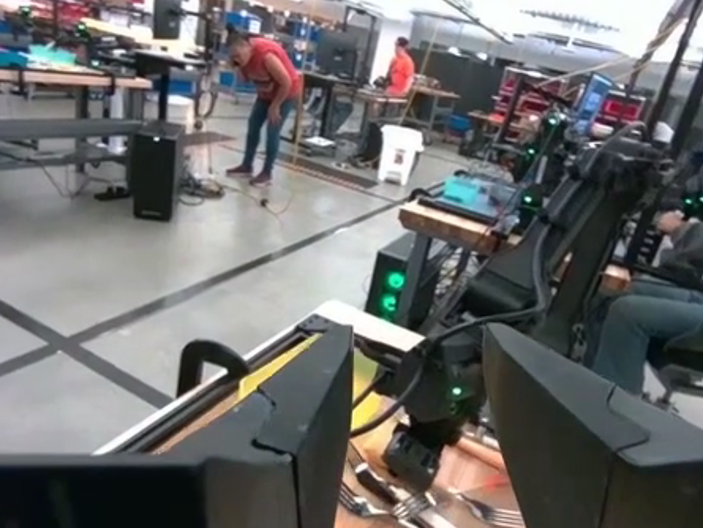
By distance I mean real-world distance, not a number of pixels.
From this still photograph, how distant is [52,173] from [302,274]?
89.05 inches

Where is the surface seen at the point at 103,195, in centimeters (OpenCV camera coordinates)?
(-177.9, -49.5, 375.1)

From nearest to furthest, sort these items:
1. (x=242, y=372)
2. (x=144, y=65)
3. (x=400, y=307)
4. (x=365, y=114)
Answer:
(x=242, y=372)
(x=400, y=307)
(x=144, y=65)
(x=365, y=114)

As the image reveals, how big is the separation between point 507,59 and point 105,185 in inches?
152.38

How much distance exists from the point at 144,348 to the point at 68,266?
2.906ft

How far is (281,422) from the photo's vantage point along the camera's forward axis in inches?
2.56

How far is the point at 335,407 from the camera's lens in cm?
8.2

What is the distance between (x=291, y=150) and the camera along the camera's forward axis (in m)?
5.773

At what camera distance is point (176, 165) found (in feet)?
11.339

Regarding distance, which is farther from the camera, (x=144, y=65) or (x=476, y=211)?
(x=144, y=65)

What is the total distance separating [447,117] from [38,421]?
4653 millimetres

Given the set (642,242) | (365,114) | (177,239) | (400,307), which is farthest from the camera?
(365,114)

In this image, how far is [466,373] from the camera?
1.527 ft

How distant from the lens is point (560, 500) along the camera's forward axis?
0.072 meters

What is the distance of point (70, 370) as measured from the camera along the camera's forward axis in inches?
77.97

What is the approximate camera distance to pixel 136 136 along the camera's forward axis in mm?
3393

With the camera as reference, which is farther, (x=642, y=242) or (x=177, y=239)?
(x=177, y=239)

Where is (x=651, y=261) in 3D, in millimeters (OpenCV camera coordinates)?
(1100, -9, 1813)

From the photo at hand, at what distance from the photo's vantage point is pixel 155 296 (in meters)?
2.620

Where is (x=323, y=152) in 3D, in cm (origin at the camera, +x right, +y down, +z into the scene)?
(-31.3, -125.6, 578.6)

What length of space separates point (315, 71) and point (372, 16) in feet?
2.706

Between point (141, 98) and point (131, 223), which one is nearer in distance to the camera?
point (131, 223)

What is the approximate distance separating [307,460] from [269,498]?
0.015 meters
